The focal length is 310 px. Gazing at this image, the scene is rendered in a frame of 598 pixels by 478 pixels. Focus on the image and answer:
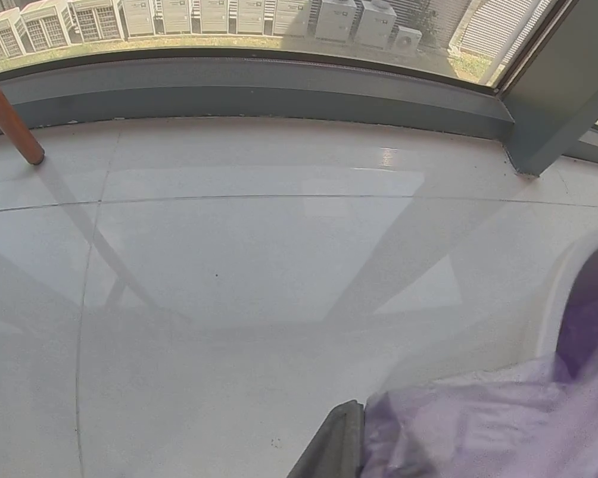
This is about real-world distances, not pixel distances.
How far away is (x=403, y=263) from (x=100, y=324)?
334mm

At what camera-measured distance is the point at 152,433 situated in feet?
0.805

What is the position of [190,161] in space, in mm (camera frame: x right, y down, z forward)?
(-136, -95, 376)

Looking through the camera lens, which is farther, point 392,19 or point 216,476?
point 392,19

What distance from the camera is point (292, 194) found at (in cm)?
37.1

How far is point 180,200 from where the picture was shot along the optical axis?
35.2cm

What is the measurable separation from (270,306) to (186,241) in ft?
0.377

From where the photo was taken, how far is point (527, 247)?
378 mm

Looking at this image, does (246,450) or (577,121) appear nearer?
(246,450)

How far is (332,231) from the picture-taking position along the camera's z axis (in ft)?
1.165

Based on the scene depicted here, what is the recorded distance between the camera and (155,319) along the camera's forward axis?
11.52 inches

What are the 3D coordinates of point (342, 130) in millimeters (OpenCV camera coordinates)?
(60, -157, 428)

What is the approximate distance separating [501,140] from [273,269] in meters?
0.462

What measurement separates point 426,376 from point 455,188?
0.268 meters

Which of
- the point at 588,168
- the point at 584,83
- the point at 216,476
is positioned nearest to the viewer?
the point at 216,476

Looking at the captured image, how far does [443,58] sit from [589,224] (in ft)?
1.351

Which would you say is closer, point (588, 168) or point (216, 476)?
point (216, 476)

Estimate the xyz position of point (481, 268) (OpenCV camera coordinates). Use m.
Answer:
(0.235, 0.037, 0.355)

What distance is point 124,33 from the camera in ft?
1.169

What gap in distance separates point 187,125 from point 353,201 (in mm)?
244

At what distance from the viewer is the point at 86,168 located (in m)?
0.358

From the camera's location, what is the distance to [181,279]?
31.3 centimetres

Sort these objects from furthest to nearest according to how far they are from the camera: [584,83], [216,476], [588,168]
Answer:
[588,168]
[584,83]
[216,476]
